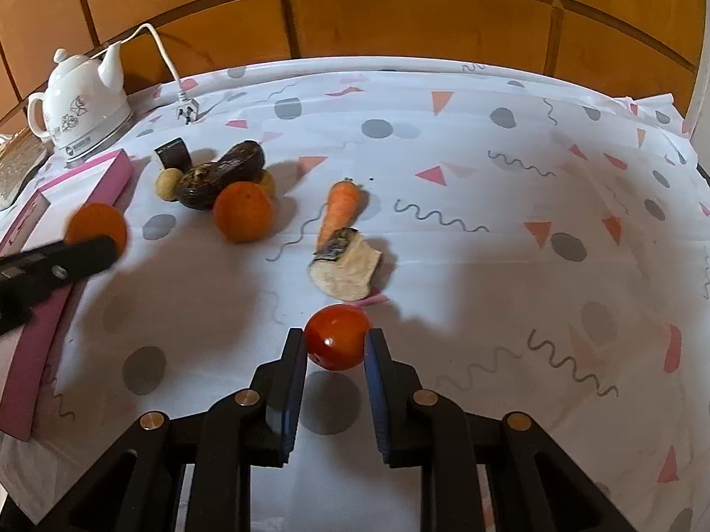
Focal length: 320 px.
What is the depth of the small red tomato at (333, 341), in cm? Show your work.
Physical size ≈ 2.9 cm
Edge pixels: (326, 369), (345, 303)
Size in the image = √((345 - 326)² + (369 - 303)²) = 69 px
Depth = focal length × physical size / size in the image = 320 × 2.9 / 69 = 13.4 cm
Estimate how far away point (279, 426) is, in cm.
7.1
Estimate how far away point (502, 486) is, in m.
0.050
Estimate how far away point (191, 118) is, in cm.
36.6
